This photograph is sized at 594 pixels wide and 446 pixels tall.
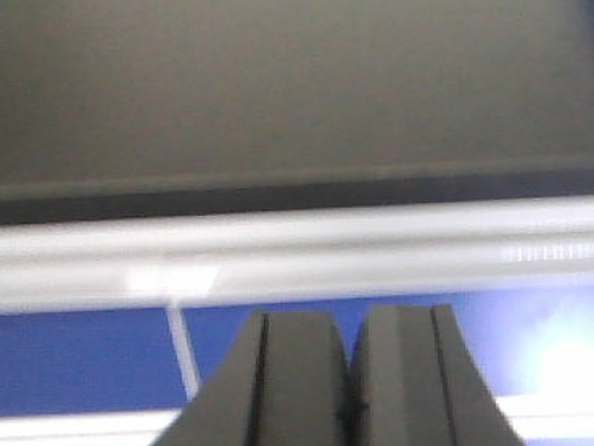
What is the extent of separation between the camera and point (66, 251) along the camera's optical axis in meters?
0.41

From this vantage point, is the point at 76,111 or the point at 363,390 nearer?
the point at 363,390

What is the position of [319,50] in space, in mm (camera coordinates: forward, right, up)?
(469, 14, 103)

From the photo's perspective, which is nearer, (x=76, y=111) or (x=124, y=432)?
(x=76, y=111)

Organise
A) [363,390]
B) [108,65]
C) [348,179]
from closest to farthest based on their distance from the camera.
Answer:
1. [363,390]
2. [348,179]
3. [108,65]

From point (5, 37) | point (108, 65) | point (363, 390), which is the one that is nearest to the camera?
point (363, 390)

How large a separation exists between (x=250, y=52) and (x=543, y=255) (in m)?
0.21

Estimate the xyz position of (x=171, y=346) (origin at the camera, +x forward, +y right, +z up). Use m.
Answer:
(0.488, -0.074, -0.073)

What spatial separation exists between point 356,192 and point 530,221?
0.309ft

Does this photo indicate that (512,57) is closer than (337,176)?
No

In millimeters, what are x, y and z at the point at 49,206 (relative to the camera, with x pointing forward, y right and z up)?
(391, -118, 8)

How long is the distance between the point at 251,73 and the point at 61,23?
0.15 metres

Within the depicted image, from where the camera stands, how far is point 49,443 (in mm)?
547

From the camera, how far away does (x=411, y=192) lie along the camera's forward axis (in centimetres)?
37.9

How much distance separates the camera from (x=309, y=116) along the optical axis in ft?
1.36

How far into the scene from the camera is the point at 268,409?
0.324 ft

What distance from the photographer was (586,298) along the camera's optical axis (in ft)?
1.51

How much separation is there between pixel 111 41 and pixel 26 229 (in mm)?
156

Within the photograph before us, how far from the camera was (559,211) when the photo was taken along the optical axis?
392 millimetres

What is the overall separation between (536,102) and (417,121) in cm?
6.4

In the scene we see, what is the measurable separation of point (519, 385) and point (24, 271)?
0.31 meters

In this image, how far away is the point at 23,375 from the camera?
0.51 metres

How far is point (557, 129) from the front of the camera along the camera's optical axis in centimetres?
38.8
